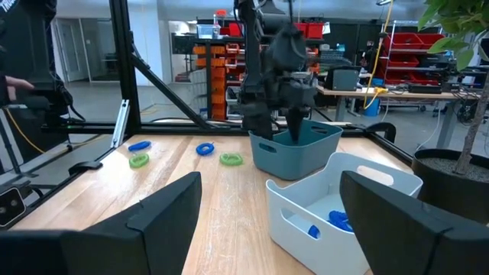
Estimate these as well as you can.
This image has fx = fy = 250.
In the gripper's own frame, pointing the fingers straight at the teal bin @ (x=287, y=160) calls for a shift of 2.8 in to the right and 5.9 in down.
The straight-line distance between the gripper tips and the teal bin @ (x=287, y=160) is 14.6 in.
